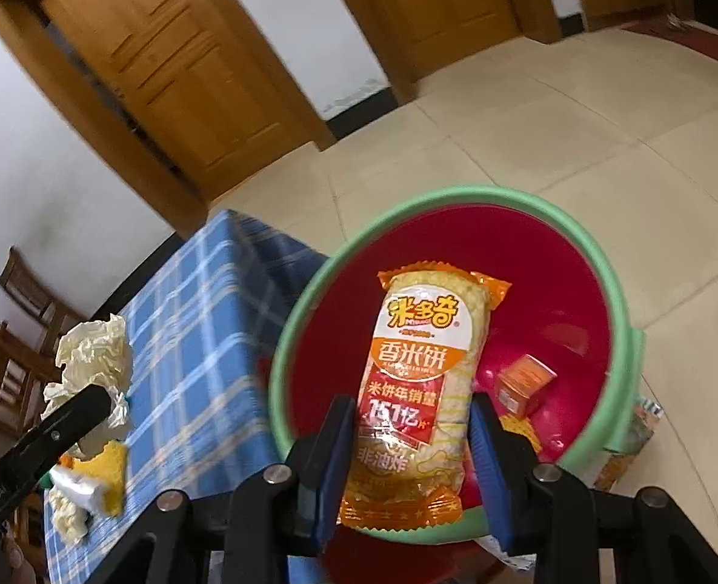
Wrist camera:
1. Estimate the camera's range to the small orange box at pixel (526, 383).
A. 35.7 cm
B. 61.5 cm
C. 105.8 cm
A.
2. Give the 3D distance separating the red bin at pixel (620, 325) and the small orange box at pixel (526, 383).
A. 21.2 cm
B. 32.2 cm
A.
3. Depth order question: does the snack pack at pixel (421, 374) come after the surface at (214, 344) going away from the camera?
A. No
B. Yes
A.
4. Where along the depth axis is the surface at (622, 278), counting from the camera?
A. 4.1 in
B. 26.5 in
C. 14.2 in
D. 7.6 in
B.
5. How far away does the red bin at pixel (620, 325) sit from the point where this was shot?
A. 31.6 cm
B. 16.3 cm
B.
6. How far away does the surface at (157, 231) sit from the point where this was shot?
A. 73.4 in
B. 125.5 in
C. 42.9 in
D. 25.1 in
A.
